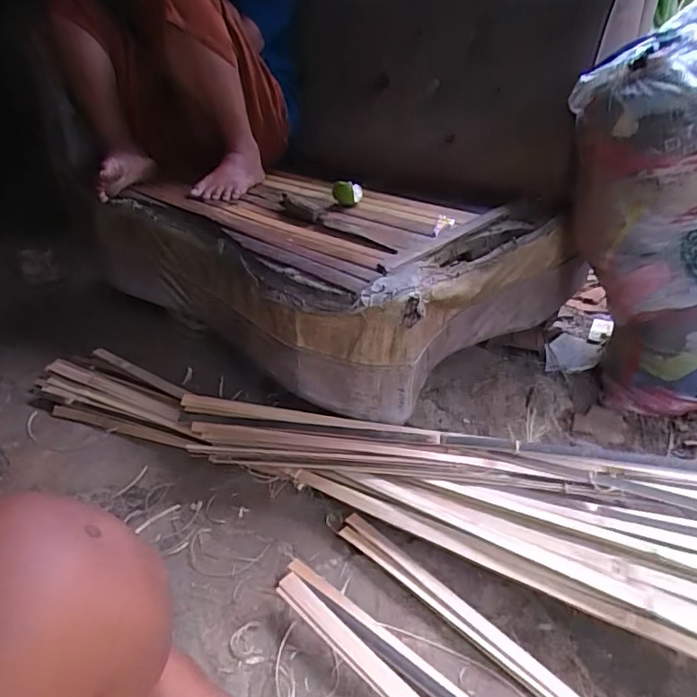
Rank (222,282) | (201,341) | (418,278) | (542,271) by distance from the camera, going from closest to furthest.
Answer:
1. (418,278)
2. (222,282)
3. (542,271)
4. (201,341)

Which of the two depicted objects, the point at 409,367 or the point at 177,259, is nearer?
the point at 409,367

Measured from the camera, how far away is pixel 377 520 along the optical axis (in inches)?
30.24

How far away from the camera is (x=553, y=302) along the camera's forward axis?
118.3 centimetres

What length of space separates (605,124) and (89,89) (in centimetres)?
101.5

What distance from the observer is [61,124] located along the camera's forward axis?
1261 mm

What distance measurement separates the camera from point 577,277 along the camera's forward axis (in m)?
1.148

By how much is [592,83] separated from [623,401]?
598 mm

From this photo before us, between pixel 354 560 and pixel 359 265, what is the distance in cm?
42.7

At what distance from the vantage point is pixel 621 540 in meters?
0.680

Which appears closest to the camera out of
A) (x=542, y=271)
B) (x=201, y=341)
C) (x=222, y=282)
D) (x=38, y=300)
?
(x=222, y=282)

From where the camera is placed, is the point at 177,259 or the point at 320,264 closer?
the point at 320,264

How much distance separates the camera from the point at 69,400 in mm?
1006

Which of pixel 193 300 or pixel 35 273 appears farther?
pixel 35 273

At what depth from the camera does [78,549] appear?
0.247 meters

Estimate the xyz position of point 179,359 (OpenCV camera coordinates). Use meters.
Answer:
(-0.416, 0.028, 1.325)

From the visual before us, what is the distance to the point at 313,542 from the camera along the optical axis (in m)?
0.778

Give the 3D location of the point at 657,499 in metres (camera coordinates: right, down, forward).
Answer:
(0.429, 0.211, 0.751)

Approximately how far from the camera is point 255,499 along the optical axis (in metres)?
0.838

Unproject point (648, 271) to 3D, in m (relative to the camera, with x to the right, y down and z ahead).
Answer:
(0.531, -0.136, 0.954)

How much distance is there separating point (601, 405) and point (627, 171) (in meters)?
0.478

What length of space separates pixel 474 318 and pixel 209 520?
1.867 ft

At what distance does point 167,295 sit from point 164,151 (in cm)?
37.1
